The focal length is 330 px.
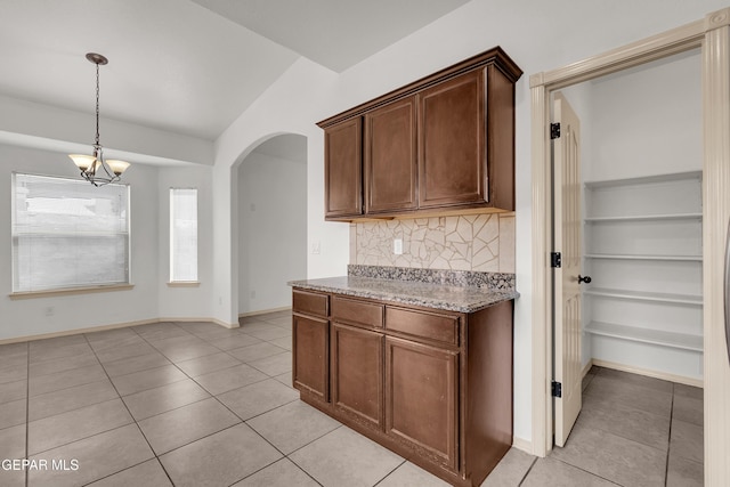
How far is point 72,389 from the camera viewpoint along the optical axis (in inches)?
117

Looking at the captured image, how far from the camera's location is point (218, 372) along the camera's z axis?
11.1 feet

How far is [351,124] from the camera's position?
8.68 feet

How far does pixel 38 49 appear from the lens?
3.18m

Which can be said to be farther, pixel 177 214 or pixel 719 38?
pixel 177 214

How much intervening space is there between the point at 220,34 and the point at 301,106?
0.99 metres

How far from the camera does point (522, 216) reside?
81.7 inches

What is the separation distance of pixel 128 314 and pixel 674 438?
649cm

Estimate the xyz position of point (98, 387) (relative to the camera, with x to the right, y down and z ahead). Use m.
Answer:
(-2.41, 1.30, 3.02)

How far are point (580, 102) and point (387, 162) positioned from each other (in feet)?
6.58

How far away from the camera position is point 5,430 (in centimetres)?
231

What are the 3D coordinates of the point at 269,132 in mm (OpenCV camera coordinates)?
(-1185, -1377, 4152)

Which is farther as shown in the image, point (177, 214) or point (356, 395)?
point (177, 214)

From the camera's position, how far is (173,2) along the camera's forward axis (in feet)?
9.37

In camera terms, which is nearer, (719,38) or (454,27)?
(719,38)

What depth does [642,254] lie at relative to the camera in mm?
3158

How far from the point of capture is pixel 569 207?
7.45 feet

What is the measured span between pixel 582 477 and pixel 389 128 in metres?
2.39

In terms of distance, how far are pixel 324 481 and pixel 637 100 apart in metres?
4.11

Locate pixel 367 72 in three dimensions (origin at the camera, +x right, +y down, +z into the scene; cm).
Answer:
(3, -153, 297)

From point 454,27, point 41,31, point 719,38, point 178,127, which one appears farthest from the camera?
point 178,127

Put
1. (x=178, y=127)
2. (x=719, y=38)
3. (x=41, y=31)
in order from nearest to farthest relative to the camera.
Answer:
1. (x=719, y=38)
2. (x=41, y=31)
3. (x=178, y=127)

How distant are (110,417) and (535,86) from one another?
371 centimetres
